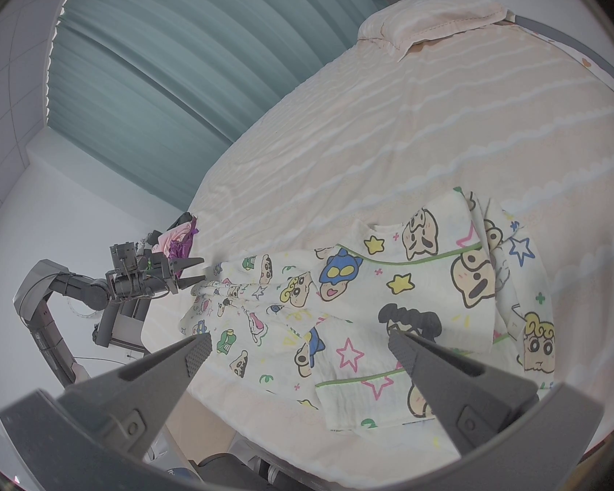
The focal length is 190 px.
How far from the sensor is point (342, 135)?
13.34 inches

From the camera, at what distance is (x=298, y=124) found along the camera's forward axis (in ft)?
1.751

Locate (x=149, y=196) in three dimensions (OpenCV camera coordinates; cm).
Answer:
(-222.1, -69.0, 208.2)

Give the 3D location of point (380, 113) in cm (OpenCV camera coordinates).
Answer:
(14.0, -24.3, 29.3)

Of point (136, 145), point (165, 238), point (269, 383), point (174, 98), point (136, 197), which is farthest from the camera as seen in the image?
point (136, 197)

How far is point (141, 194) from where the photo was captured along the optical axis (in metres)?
1.992

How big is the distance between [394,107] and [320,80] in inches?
25.72

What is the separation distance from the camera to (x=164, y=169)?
5.748 ft

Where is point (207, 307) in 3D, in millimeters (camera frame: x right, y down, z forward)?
(-218, 137, 370)

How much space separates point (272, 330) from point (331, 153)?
31.7cm

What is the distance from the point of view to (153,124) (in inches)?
49.55

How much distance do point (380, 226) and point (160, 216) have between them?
9.798 ft

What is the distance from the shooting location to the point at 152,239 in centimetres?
207.6

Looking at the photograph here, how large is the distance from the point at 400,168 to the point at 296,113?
581 mm

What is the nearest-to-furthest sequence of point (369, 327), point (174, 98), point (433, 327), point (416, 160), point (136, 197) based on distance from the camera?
point (433, 327)
point (369, 327)
point (416, 160)
point (174, 98)
point (136, 197)

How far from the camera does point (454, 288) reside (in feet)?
0.364

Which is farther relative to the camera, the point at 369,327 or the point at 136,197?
the point at 136,197

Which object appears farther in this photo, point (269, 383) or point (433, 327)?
point (269, 383)

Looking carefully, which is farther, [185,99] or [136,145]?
[136,145]

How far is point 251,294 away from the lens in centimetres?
27.3

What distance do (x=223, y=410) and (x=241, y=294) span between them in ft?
0.660

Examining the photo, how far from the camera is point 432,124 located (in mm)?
210
